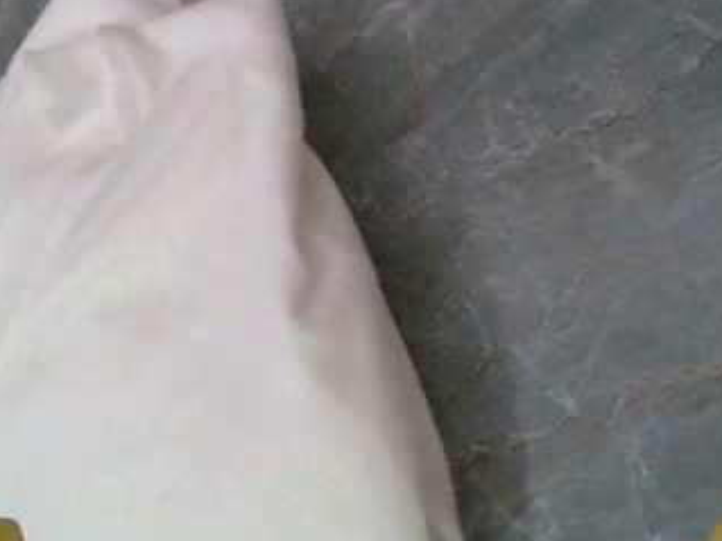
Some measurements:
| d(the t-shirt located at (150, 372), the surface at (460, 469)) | 7.3 cm |
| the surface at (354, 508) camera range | 18.8 cm |
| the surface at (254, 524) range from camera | 19.6 cm |
